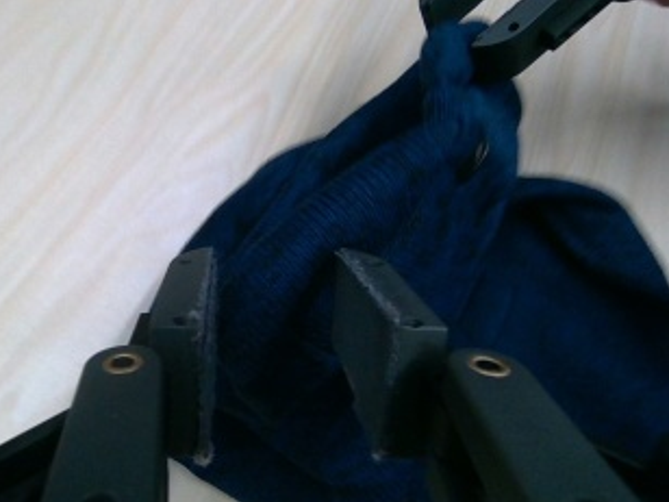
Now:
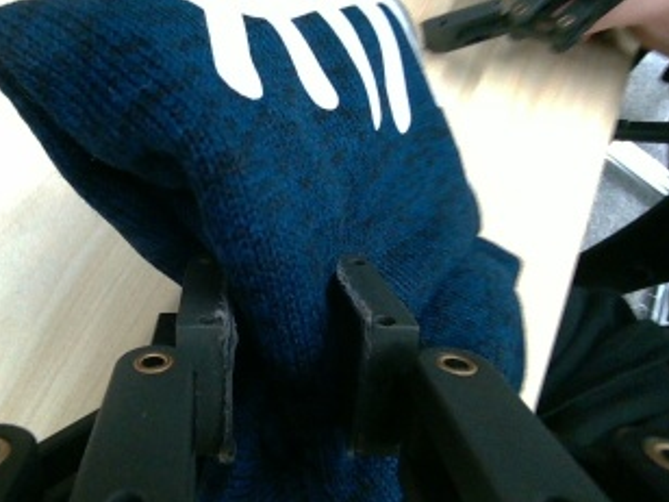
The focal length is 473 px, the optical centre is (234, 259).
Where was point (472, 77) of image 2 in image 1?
hidden
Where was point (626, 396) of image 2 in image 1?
out of view
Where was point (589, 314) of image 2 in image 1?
out of view
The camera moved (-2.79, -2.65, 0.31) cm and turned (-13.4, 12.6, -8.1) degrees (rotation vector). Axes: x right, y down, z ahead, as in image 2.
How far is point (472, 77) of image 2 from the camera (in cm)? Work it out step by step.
In image 1: hidden, so can't triangulate
Depth ≈ 28.2 cm
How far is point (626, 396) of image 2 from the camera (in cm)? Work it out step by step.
In image 1: out of view, so can't triangulate
Depth ≈ 32.5 cm
